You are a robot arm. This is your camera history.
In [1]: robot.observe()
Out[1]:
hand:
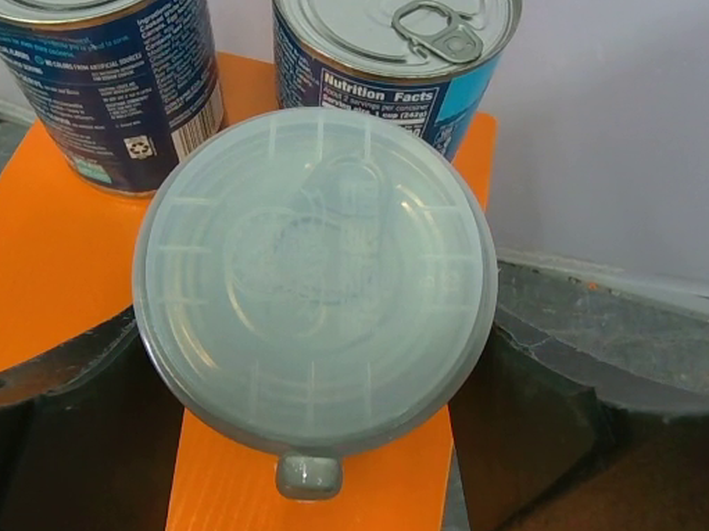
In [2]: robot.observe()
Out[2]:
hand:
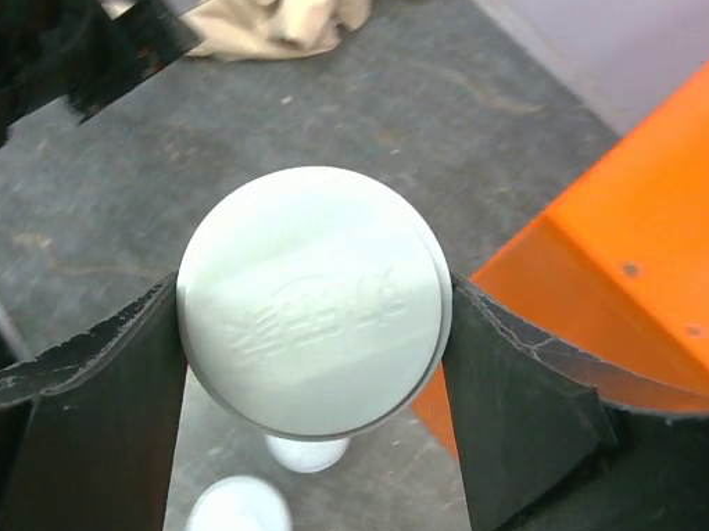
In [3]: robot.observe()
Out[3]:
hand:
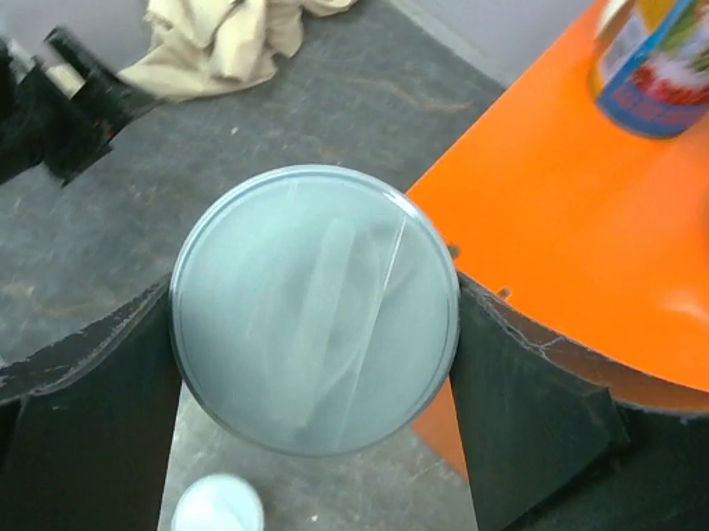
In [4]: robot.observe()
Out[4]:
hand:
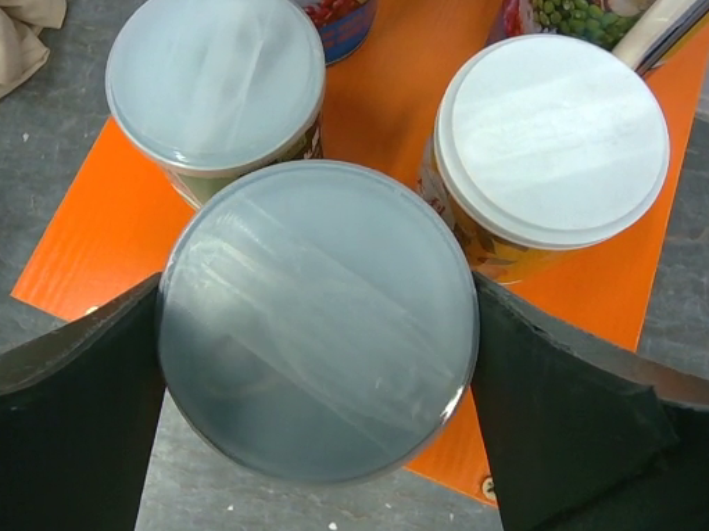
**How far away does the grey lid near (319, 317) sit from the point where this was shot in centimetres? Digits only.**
12.3

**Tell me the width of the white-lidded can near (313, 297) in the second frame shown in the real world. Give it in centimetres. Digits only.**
6.7

